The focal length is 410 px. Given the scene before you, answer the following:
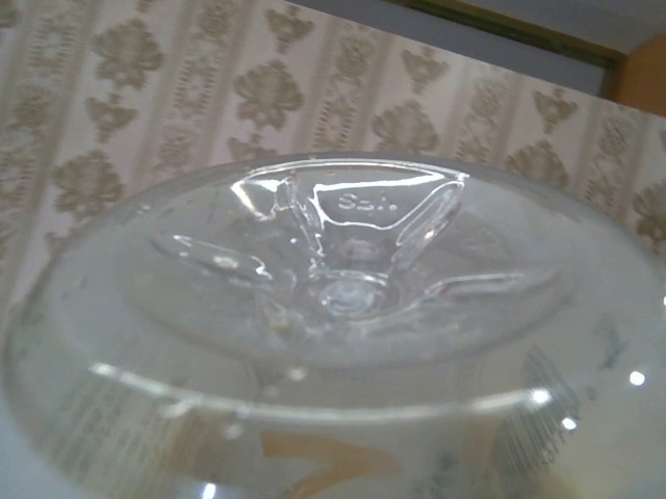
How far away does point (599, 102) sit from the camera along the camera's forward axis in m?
0.423

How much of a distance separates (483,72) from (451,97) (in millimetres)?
44

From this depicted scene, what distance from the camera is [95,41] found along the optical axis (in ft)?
1.291

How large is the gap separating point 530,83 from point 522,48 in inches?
66.27

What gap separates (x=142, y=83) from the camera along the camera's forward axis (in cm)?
39.5

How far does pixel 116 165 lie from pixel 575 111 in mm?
470

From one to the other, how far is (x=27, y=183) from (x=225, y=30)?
0.242 metres

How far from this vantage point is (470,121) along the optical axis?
0.413 m

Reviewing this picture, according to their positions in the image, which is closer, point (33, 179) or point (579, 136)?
point (33, 179)

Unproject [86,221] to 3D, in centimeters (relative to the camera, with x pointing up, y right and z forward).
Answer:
(2.6, -24.0, 38.7)

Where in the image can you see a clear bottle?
[354, 312]

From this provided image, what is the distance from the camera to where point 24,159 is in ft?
1.269

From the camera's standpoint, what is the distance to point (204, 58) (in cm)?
39.9

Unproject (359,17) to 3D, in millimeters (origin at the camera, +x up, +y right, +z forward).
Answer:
(994, 101, 1726)

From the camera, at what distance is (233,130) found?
1.309 ft

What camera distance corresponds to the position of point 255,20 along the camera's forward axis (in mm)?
402
